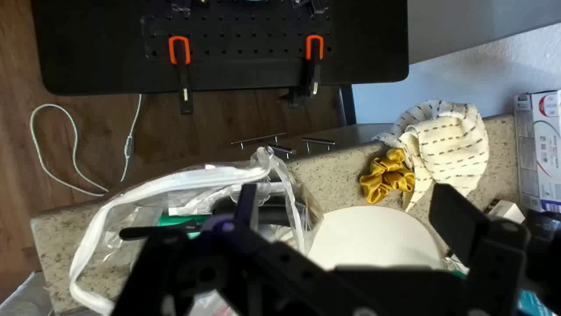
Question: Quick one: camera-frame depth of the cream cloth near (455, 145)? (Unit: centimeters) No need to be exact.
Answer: 54 centimeters

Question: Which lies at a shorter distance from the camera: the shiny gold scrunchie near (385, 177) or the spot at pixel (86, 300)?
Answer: the spot at pixel (86, 300)

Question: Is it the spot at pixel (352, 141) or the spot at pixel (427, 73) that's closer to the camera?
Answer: the spot at pixel (352, 141)

